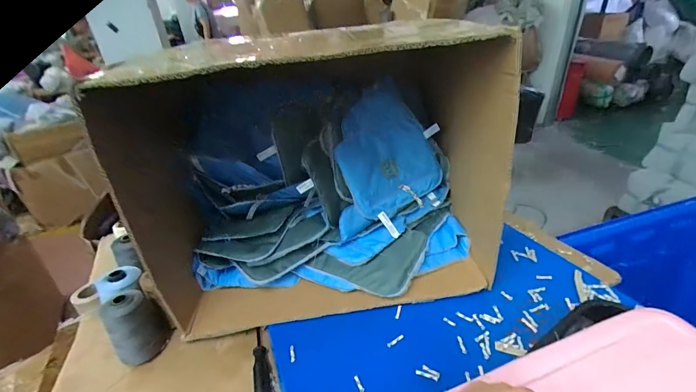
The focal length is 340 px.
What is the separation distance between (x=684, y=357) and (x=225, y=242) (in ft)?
2.105

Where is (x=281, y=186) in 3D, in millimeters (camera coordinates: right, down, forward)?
(-138, -20, 709)

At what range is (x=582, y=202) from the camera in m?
1.787

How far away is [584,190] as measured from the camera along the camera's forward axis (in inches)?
70.31

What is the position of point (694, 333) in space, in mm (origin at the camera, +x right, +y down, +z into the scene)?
(337, 134, 330)

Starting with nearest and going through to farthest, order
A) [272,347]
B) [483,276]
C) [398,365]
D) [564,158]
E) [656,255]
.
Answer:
[398,365] → [272,347] → [483,276] → [656,255] → [564,158]

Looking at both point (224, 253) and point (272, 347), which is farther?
point (224, 253)

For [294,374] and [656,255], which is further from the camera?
[656,255]

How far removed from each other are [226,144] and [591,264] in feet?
2.470

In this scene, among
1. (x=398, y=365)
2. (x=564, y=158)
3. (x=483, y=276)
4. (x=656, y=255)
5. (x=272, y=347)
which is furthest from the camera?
(x=564, y=158)

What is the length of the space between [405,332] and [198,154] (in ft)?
1.575

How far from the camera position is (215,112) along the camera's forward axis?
613 mm

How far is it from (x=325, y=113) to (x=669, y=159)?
5.720 feet

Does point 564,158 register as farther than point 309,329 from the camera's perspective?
Yes

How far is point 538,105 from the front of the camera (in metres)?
2.366

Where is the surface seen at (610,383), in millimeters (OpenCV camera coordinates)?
(244, 174, 316)

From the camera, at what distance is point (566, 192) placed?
5.991 ft

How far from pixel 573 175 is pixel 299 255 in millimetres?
1771

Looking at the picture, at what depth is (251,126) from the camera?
650 millimetres

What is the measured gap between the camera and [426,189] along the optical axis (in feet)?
2.409

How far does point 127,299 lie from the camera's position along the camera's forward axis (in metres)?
0.520

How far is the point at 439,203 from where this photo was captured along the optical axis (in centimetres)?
72.7

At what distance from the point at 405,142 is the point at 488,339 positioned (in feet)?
1.356
